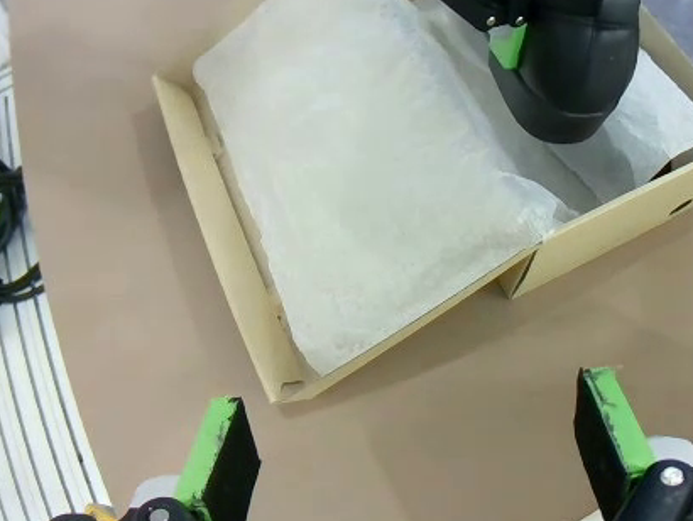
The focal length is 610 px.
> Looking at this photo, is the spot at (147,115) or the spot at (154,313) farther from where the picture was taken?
The spot at (147,115) is further.
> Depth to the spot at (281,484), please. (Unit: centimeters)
It's roughly 44.4 centimetres from the lens.
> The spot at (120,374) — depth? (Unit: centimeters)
About 48.6 centimetres.
